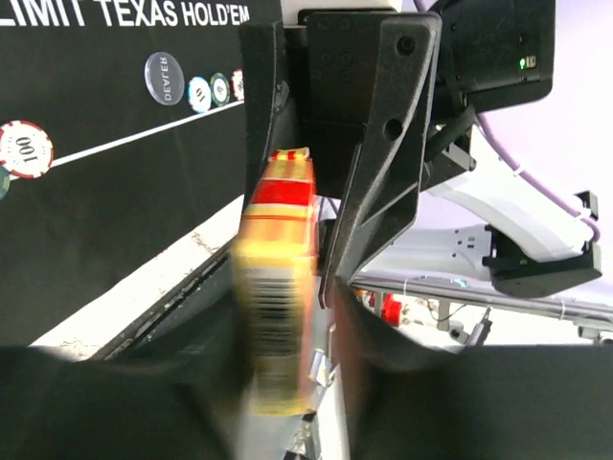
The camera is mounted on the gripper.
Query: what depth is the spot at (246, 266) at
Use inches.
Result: 4.3 in
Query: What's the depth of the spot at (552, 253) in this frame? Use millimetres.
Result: 388 mm
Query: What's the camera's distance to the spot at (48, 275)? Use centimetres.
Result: 29.4 cm
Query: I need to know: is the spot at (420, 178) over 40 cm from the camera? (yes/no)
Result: no
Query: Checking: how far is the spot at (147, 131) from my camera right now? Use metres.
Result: 0.370 m
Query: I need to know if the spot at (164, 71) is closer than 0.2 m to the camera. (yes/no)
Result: no
